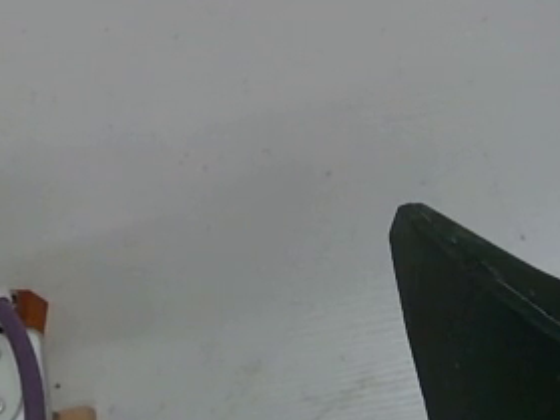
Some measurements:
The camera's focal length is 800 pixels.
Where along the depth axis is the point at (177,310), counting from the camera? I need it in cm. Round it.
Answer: 51 centimetres
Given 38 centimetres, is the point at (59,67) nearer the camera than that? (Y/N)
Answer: N
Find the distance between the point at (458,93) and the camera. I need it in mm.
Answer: 535 millimetres
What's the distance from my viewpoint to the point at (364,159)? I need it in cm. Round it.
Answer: 53 centimetres
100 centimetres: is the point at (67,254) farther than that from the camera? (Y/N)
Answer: N
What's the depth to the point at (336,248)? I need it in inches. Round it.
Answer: 20 inches
